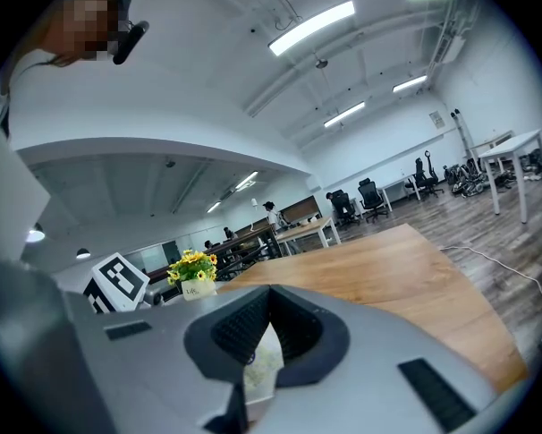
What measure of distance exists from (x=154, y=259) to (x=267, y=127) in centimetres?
633.5

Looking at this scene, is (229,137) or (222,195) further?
(222,195)

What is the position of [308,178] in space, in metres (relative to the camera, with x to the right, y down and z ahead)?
(1.402, -1.453, 4.915)

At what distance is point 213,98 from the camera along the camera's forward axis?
183.3 centimetres

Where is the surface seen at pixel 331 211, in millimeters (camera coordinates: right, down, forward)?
(2212, -198, 4725)

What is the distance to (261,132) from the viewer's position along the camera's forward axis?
2796 millimetres

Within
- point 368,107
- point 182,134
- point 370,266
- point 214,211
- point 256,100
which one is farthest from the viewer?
point 214,211

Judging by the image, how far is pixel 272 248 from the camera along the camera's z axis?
1.973 m

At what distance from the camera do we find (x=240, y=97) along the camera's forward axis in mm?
2238

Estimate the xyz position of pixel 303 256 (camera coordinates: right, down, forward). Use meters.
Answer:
(0.209, 0.252, 0.835)

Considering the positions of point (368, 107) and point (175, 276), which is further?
point (368, 107)

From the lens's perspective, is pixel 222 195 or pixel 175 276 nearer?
pixel 175 276

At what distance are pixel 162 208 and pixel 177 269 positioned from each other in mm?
6391

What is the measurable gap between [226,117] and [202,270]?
98.73 inches

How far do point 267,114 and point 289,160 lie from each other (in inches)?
51.27

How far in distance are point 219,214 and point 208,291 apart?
18.282ft

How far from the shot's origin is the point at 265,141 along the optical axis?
276.5 cm

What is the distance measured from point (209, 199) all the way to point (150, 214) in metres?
2.720

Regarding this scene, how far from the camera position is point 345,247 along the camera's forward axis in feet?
2.176

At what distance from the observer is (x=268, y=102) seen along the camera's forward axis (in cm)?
237.5

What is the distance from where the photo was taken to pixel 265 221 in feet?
18.875

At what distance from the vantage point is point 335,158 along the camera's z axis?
14.404ft

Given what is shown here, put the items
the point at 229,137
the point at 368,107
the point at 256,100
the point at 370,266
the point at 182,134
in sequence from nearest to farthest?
the point at 370,266 → the point at 182,134 → the point at 229,137 → the point at 256,100 → the point at 368,107
